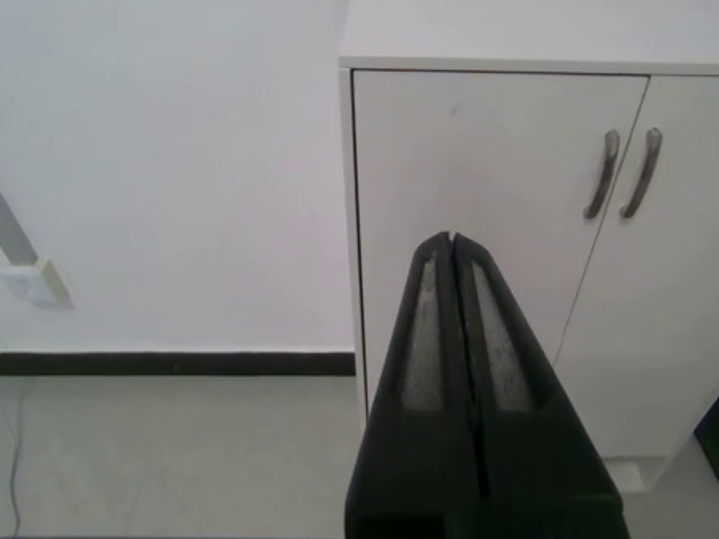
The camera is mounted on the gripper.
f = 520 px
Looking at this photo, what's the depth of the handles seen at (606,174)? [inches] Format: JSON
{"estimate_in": 17.7}

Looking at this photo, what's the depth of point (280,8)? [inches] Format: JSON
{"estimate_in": 25.4}

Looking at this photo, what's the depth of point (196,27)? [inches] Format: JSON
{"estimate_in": 26.3}

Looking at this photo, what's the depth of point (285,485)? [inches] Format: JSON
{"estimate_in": 37.2}

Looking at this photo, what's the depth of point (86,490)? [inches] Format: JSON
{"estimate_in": 37.9}

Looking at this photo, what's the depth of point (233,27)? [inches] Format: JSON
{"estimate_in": 26.1}

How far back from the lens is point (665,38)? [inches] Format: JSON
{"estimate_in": 16.8}

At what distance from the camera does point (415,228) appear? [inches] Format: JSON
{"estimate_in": 19.8}

